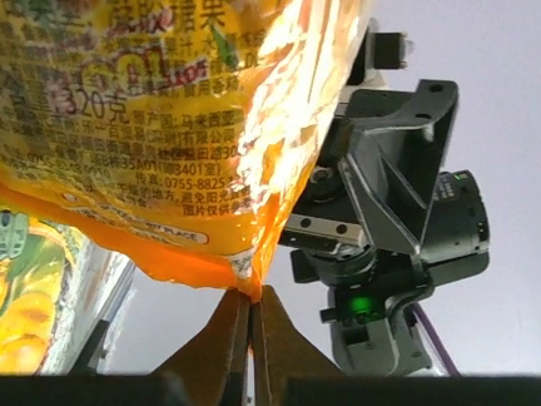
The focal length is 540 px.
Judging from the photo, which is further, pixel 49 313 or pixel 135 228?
pixel 49 313

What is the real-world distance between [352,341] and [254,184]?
29.4 cm

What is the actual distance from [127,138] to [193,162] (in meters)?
0.011

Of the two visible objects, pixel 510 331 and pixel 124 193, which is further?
pixel 510 331

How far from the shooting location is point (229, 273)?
0.117 metres

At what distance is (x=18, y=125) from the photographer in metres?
0.094

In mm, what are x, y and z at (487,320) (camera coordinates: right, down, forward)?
(318, 172, 788)

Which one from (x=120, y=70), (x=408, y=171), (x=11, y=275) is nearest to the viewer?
(x=120, y=70)

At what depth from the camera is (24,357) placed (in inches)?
6.64

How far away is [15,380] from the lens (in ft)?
0.106

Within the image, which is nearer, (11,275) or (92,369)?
(11,275)

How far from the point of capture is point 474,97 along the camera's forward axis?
707 millimetres

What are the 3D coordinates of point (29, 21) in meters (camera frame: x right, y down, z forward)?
(-0.034, -0.026, 0.076)

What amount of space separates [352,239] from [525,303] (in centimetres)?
61.3

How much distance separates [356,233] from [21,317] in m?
0.172

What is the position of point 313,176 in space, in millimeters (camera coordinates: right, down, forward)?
(25, -15, 312)

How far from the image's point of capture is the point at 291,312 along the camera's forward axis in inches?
31.17

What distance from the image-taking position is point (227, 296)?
0.127 meters

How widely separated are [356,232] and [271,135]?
0.641ft

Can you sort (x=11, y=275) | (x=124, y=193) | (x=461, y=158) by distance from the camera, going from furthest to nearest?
(x=461, y=158)
(x=11, y=275)
(x=124, y=193)

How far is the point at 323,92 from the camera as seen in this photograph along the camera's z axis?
9.7 centimetres

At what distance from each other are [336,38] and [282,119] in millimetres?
16

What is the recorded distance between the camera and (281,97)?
0.291 ft
